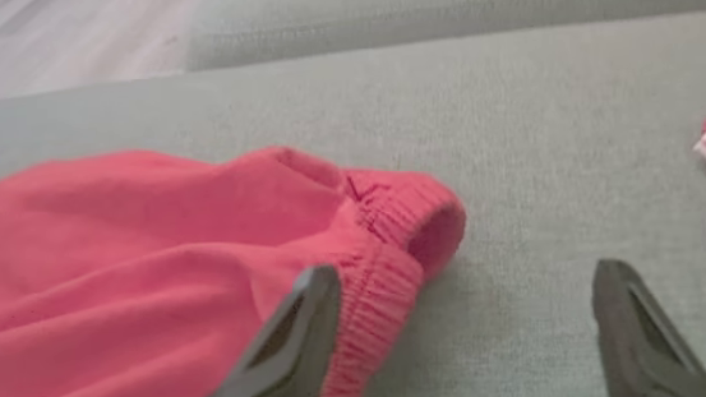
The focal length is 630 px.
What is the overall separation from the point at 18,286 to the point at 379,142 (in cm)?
15.4

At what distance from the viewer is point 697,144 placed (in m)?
0.235

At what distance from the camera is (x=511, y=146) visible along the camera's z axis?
0.898 ft

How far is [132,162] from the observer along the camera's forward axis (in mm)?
220

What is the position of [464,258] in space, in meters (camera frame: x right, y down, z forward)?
(0.041, 0.022, 0.226)

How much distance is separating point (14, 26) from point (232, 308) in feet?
6.257

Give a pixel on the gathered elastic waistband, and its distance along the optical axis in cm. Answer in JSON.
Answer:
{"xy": [393, 232], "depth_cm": 18.6}

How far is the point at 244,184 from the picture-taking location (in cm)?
20.0

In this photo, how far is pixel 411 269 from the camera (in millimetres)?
174

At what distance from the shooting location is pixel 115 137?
0.363m

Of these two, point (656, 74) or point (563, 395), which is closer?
point (563, 395)

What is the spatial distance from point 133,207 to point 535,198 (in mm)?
144

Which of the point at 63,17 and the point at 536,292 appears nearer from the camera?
the point at 536,292

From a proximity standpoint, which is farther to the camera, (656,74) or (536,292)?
(656,74)

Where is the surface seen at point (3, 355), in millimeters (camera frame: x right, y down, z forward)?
(-94, 43, 183)

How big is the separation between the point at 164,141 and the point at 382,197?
18.7cm

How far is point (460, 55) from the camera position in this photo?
366 mm

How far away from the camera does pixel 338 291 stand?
10.6 centimetres
